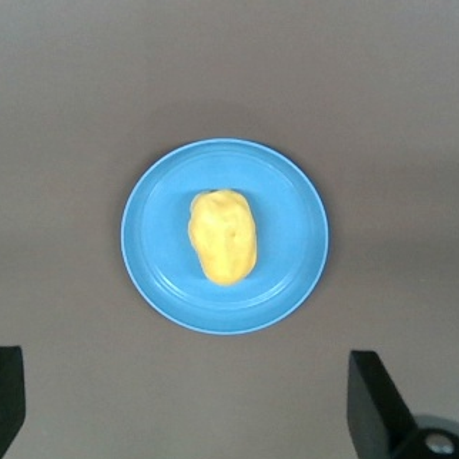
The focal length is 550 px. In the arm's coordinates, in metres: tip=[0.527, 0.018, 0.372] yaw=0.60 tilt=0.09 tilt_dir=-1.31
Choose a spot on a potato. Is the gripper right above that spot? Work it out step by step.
Potato: pixel (224, 237)
Spot straight below the gripper: (222, 149)
Offset right in the image ≈ 0.001 m
Offset up in the image ≈ -0.072 m
Image right, in the arm's axes = (cos(yaw), sin(yaw)) = (cos(0.60), sin(0.60)) = (0.825, 0.565)
Image up, in the arm's axes = (-sin(yaw), cos(yaw)) = (-0.565, 0.825)
Move = offset right × image right + offset up × image up = 0.001 × (0.825, 0.565) + (-0.072) × (-0.565, 0.825) = (0.042, -0.059) m
New position = tip + move = (0.527, 0.018) + (0.042, -0.059) = (0.569, -0.041) m
Length of the move = √(0.042² + (-0.059)²) = 0.072 m
Lined up (within 0.02 m)? 0.072 ≥ 0.02, so no
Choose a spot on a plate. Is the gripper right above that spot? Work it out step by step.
Plate: pixel (154, 247)
Spot straight below the gripper: (222, 149)
Offset right in the image ≈ -0.069 m
Offset up in the image ≈ -0.098 m
Image right, in the arm's axes = (cos(yaw), sin(yaw)) = (cos(0.60), sin(0.60)) = (0.825, 0.565)
Image up, in the arm's axes = (-sin(yaw), cos(yaw)) = (-0.565, 0.825)
Move = offset right × image right + offset up × image up = -0.069 × (0.825, 0.565) + (-0.098) × (-0.565, 0.825) = (-0.002, -0.120) m
New position = tip + move = (0.527, 0.018) + (-0.002, -0.120) = (0.525, -0.102) m
Length of the move = √((-0.002)² + (-0.120)²) = 0.120 m
Lined up (within 0.02 m)? 0.120 ≥ 0.02, so no
